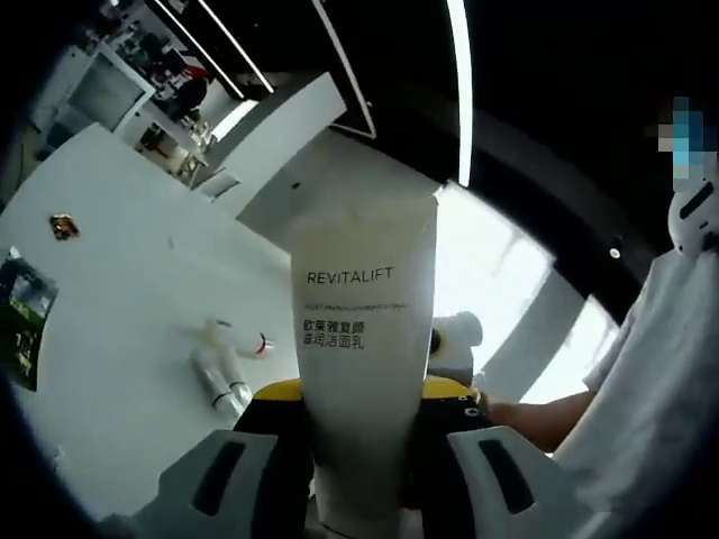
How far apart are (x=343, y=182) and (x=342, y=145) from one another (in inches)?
31.20

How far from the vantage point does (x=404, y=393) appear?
71mm

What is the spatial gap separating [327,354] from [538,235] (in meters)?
3.249

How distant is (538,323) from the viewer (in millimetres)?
2118

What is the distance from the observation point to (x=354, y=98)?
270.2cm

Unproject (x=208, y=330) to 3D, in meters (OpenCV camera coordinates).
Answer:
(-0.257, 0.102, 0.323)

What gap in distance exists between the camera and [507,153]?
1.977 metres

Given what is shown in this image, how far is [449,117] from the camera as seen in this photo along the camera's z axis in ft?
7.199

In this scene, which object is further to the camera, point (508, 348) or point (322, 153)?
point (322, 153)

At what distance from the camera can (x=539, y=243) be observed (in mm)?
2374

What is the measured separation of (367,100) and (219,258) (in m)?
3.036

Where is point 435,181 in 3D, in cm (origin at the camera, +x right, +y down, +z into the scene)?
(96.4, -119.0, 298.0)

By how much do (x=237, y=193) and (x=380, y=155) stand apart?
6.819ft

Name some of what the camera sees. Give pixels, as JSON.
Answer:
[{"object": "table", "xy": [111, 281]}]

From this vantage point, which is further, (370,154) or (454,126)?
(370,154)

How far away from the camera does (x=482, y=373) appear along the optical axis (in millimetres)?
2133

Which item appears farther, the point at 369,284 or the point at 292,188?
the point at 292,188

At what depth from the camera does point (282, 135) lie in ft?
8.177
